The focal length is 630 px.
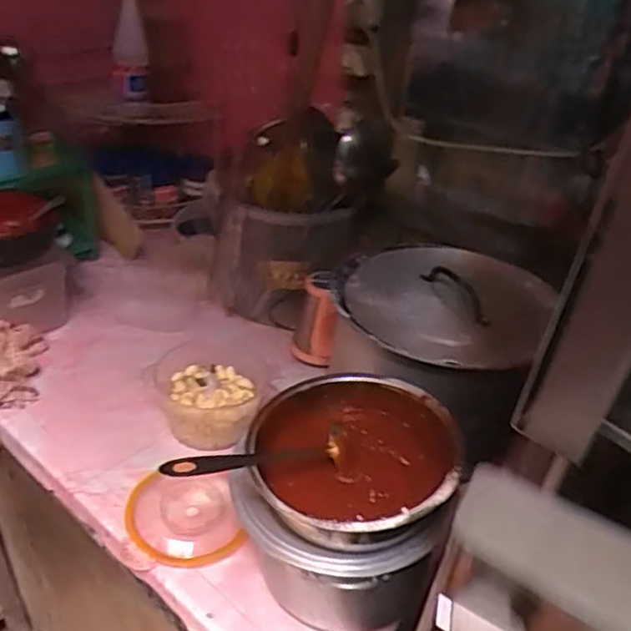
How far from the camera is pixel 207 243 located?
1.326 m

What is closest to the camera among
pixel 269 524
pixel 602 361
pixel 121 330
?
pixel 602 361

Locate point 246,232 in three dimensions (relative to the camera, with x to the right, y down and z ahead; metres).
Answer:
(-0.130, -0.156, 1.194)

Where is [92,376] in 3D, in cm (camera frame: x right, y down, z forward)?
(-39.5, 10.9, 112.3)

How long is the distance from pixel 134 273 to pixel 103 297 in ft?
0.283

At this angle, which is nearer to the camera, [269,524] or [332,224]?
[269,524]

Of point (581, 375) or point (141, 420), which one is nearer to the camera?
point (581, 375)

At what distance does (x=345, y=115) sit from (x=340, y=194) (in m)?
0.223

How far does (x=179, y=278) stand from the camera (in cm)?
135.5

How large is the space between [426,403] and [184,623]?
411 millimetres

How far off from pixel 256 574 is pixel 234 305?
1.998 feet

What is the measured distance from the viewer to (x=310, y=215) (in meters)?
1.141

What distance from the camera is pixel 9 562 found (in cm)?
132.3

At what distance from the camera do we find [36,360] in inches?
44.95

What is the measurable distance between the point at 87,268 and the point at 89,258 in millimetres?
37

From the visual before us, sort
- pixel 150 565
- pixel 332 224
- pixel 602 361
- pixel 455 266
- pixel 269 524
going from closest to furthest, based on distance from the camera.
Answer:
pixel 602 361, pixel 269 524, pixel 150 565, pixel 455 266, pixel 332 224

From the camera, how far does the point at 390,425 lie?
0.813m

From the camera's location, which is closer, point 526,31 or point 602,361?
point 602,361

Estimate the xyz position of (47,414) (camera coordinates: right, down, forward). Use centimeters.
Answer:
(-46.0, 17.0, 109.2)

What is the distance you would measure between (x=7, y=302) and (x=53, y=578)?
615 millimetres

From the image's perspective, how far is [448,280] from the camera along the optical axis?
981 millimetres

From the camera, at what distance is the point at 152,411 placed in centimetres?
104.2

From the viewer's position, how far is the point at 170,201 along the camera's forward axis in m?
1.509
